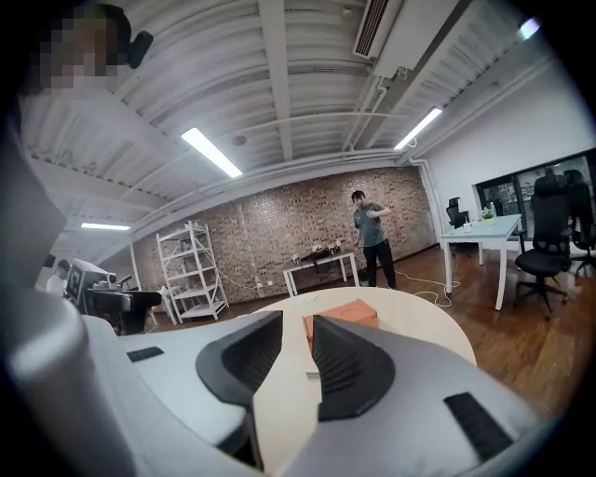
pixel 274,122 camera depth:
1.4 m
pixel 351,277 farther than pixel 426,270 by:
0.9 m
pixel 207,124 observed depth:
1.4 m
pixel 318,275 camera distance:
2.9 m
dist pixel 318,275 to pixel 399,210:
2.5 m
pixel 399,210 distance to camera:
3.0 m
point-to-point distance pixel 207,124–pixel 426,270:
4.3 m
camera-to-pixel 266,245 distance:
2.9 m
